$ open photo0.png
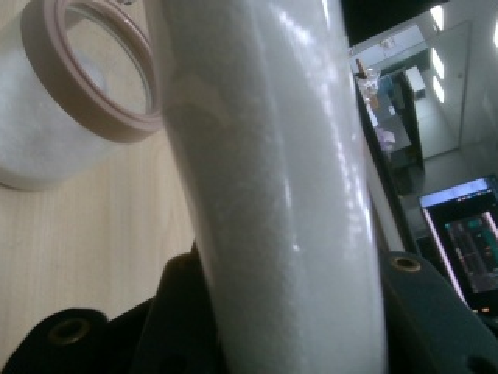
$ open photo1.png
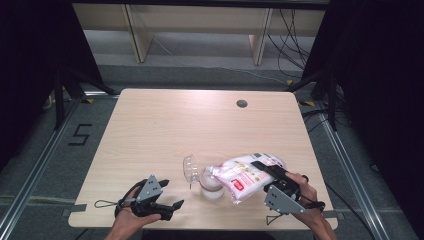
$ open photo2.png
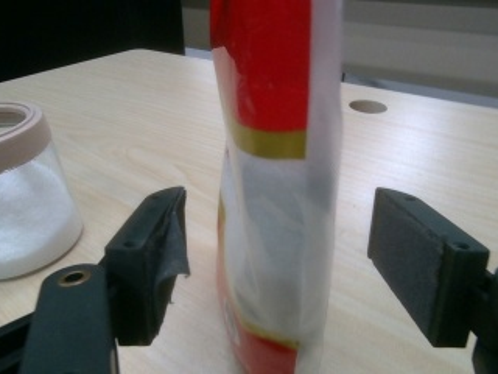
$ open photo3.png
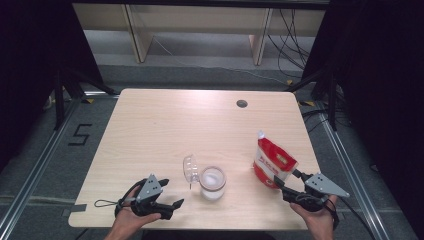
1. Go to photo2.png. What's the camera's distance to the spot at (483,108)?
about 436 millimeters
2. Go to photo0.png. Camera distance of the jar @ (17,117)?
about 154 millimeters
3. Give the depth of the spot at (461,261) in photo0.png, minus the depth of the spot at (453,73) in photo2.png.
1839 millimeters
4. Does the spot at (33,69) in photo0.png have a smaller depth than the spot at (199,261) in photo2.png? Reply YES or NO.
YES
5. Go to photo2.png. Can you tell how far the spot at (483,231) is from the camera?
about 247 millimeters
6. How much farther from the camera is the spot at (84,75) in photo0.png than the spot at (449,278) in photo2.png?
66 millimeters
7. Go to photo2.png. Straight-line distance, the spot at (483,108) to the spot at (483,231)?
about 266 millimeters
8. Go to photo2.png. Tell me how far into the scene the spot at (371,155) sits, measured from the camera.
about 342 millimeters
